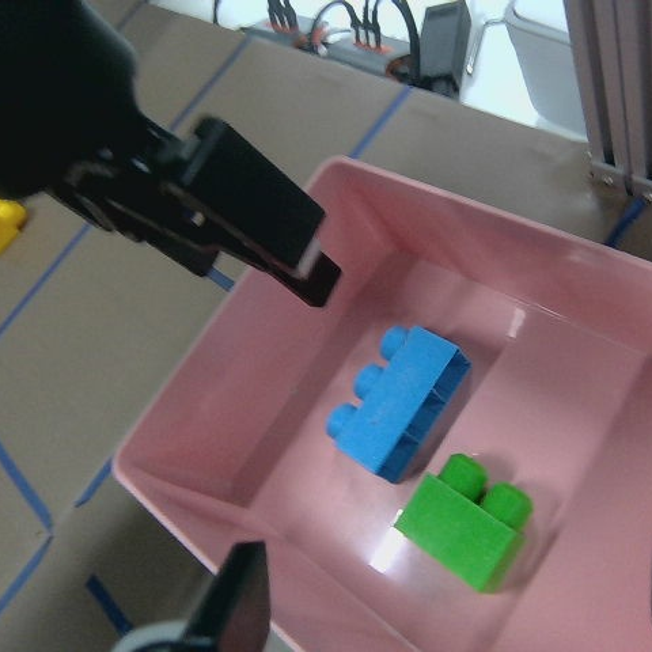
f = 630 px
Swinging the camera left or right: which one points it more away from the green block near (476, 537)?
left
If the green block near (476, 537) were pushed a little toward the left edge of the frame, would it get farther from the centre?
no
